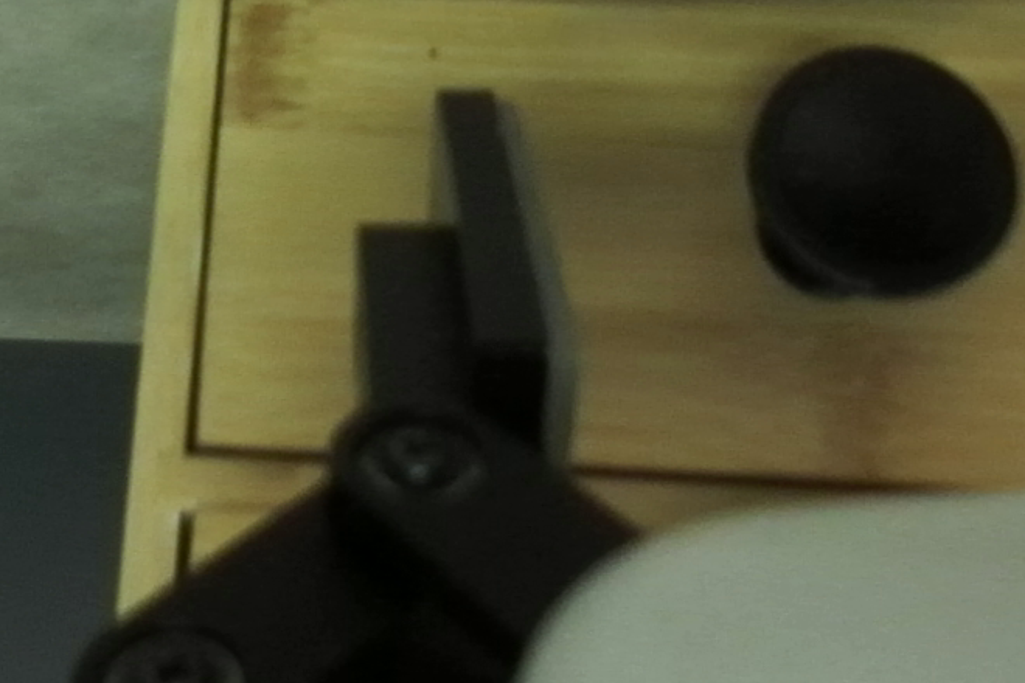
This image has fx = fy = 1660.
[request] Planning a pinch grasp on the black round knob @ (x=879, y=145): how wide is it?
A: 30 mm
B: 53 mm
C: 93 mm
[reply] A
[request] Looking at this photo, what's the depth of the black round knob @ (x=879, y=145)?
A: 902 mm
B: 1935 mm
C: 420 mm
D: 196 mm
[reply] D
